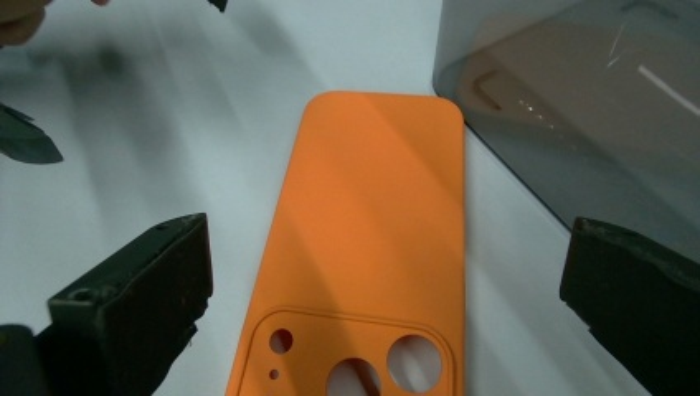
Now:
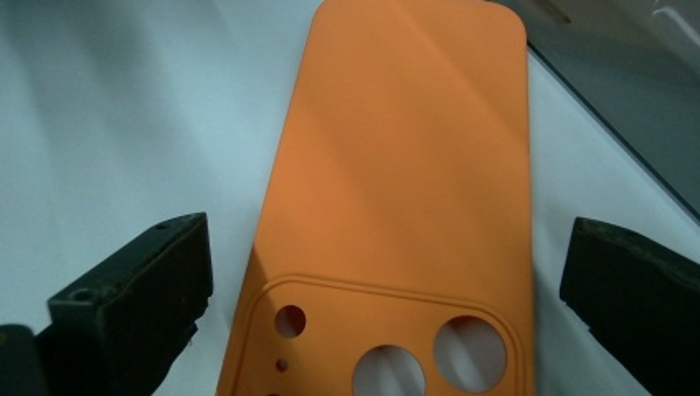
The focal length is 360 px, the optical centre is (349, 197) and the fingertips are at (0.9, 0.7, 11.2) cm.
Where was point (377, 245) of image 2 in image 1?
[348, 282]
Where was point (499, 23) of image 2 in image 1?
[442, 113]
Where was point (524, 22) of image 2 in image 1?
[461, 110]
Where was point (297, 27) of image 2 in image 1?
[293, 117]
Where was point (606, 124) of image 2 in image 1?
[530, 188]
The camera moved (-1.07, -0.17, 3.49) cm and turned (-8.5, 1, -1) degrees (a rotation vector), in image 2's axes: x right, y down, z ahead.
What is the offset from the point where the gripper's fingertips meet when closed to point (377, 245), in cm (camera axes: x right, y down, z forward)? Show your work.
Same point in image 1: (348, 282)
Lens distortion: small
With the camera's turn undone = (348, 282) rotated by (8.5, -1, 1) degrees = (341, 227)
Shift in x = 341 − 377 = -36 px
Pixels from centre = 341 − 349 = -8 px
Depth = (focal length × move right − pixels from centre × move ahead) ÷ shift = (360 × (-1.07) − (-8) × 3.49) ÷ (-36) = (-385.2 − (-27.92)) ÷ (-36) = -357.28 ÷ (-36) = 9.9 cm
Right of the camera = (x − centre x) × depth ÷ focal length = (377 − 349) × 9.9 ÷ 360 = 0.8 cm
Down from the camera = (y − centre y) × depth ÷ focal length = (245 − 197) × 9.9 ÷ 360 = 1.3 cm
From the fingertips = (right, down, depth) − fingertips = (0.8, 1.3, 9.9) − (0.9, 0.7, 11.2) = (-0.1, 0.6, -1.3) cm
Between the fingers? yes
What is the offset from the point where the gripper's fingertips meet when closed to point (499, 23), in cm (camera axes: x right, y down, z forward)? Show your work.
Same point in image 1: (442, 113)
Lens distortion: small
With the camera's turn undone = (442, 113) rotated by (8.5, -1, 1) degrees = (442, 56)
Shift in x = 442 − 499 = -57 px
Pixels from centre = 442 − 349 = 93 px
Depth = (focal length × move right − pixels from centre × move ahead) ÷ shift = (360 × (-1.07) − 93 × 3.49) ÷ (-57) = (-385.2 − 324.57) ÷ (-57) = -709.77 ÷ (-57) = 12.5 cm
Right of the camera = (x − centre x) × depth ÷ focal length = (499 − 349) × 12.5 ÷ 360 = 5.2 cm
Down from the camera = (y − centre y) × depth ÷ focal length = (23 − 197) × 12.5 ÷ 360 = -6.0 cm
From the fingertips = (right, down, depth) − fingertips = (5.2, -6.0, 12.5) − (0.9, 0.7, 11.2) = (4.3, -6.7, 1.3) cm
Between the fingers? no
